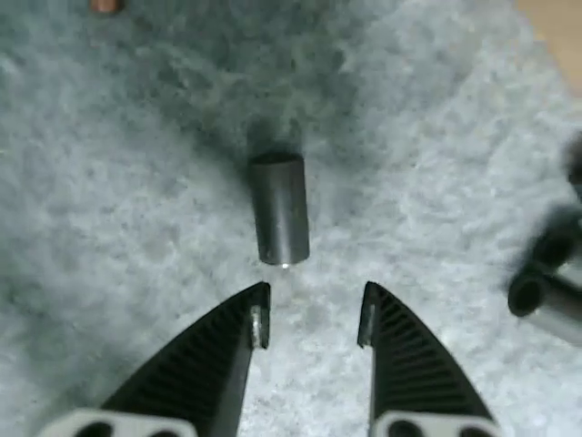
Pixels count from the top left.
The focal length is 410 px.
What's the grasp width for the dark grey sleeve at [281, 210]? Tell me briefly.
18 mm or so.

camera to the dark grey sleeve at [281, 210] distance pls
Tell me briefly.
Approximately 135 mm.

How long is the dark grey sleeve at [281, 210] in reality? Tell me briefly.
Around 39 mm long.

